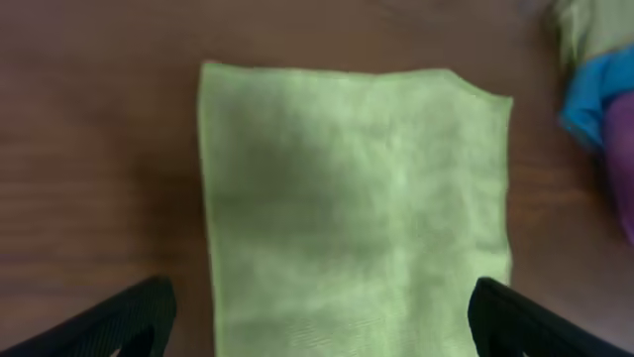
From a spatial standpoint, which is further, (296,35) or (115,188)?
(296,35)

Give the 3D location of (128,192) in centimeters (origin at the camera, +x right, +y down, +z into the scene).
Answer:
(-11.2, 0.8, 18.8)

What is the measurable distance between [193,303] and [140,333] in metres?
0.111

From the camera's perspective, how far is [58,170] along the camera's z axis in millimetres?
179

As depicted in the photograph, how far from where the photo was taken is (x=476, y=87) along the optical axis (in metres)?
0.336

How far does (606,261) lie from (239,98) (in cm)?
38.4

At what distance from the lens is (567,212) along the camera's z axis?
322 mm

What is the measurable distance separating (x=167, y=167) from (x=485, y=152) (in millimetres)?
278

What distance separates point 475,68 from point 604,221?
0.213 meters

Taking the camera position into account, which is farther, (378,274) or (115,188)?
(378,274)

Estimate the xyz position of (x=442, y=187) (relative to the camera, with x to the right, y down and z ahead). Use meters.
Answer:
(0.105, 0.007, 0.275)

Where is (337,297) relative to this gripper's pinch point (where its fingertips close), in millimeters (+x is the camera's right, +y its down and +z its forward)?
(13, 44, 118)

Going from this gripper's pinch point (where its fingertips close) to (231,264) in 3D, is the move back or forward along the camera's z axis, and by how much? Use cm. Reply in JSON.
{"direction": "forward", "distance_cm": 10.0}

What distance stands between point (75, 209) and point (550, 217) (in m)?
0.386

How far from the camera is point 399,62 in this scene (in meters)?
0.306

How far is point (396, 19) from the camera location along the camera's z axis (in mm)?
326

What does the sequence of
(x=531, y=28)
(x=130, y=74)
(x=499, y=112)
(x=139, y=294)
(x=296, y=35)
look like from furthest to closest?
1. (x=531, y=28)
2. (x=499, y=112)
3. (x=296, y=35)
4. (x=130, y=74)
5. (x=139, y=294)

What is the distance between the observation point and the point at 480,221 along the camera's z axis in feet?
0.910

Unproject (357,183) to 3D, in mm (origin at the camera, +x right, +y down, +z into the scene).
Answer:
(29, 4, 246)

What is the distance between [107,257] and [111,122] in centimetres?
8.2

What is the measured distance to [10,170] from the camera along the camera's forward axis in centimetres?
17.2

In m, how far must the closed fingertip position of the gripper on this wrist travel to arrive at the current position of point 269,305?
0.114

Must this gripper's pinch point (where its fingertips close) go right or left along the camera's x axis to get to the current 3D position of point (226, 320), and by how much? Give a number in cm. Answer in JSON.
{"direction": "left", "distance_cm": 5.2}

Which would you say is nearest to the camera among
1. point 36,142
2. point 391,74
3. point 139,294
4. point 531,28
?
point 139,294

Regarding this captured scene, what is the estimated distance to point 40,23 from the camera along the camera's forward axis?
0.660 feet

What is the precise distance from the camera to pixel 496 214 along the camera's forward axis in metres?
0.287

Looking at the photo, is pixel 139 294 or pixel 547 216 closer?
pixel 139 294
